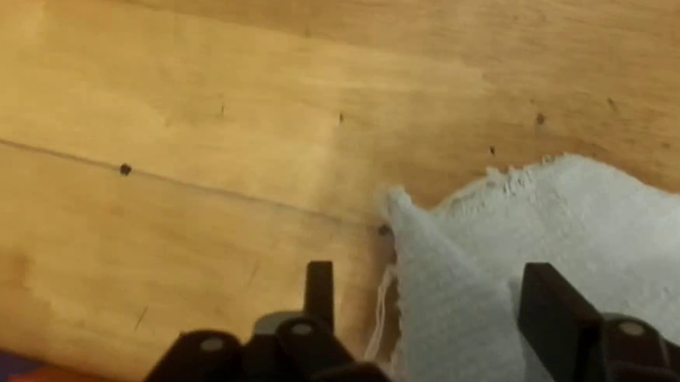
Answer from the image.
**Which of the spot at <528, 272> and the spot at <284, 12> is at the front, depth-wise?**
The spot at <528, 272>

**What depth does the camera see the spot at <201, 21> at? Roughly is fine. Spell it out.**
Twenty-six centimetres

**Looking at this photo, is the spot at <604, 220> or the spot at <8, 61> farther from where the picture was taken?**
The spot at <8, 61>

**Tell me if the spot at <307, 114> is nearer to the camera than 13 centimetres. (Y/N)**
N

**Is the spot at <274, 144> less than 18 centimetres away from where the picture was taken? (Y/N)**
N

